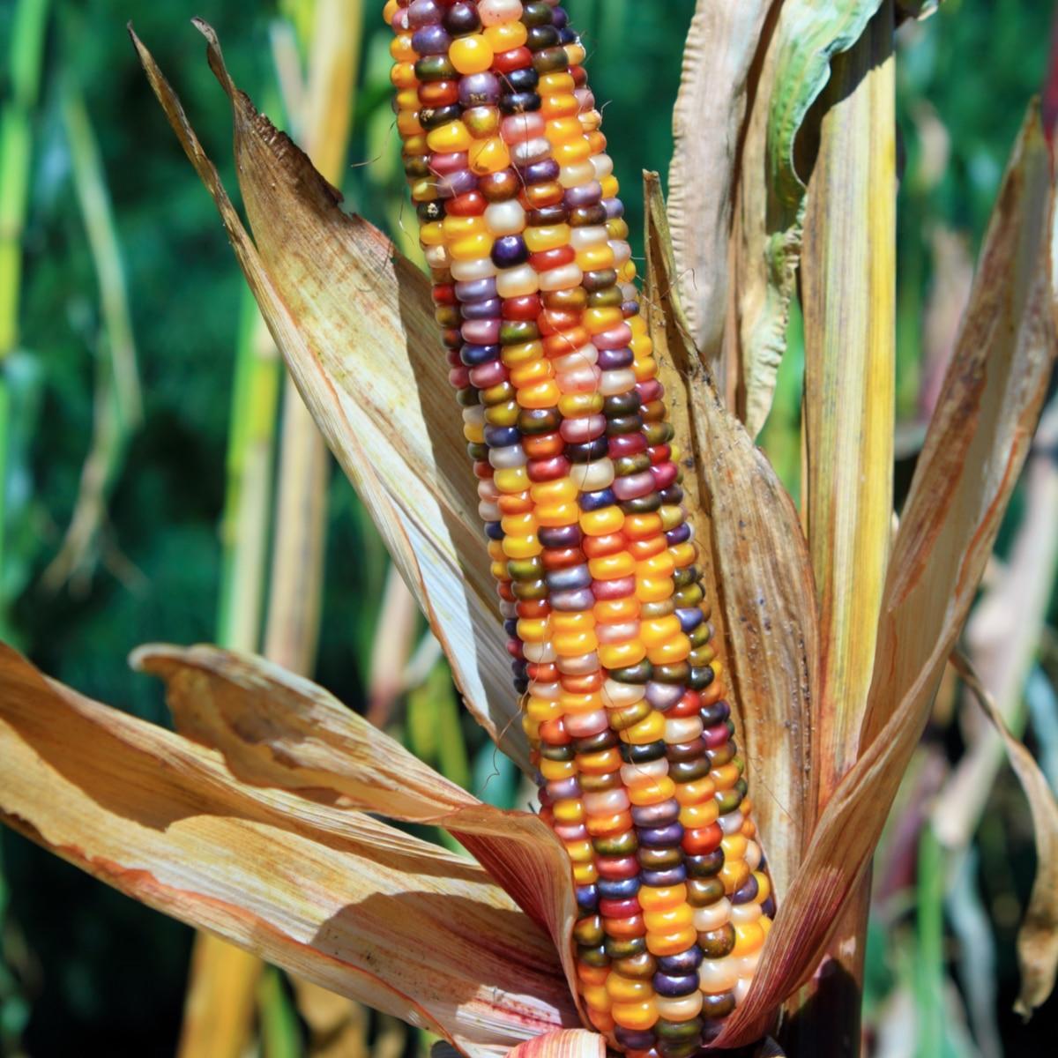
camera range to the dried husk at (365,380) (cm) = 35.0
